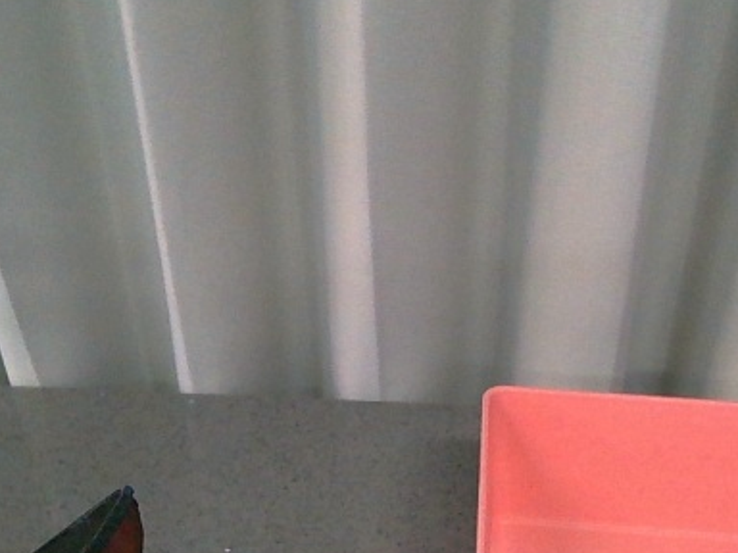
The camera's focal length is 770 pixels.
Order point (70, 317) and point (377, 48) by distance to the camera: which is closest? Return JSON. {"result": "point (377, 48)"}
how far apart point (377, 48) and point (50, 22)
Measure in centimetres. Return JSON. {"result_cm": 24.5}
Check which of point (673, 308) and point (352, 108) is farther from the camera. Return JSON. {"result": "point (673, 308)"}
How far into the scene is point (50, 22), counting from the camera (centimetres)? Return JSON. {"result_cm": 58.0}
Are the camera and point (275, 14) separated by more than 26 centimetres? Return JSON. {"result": true}
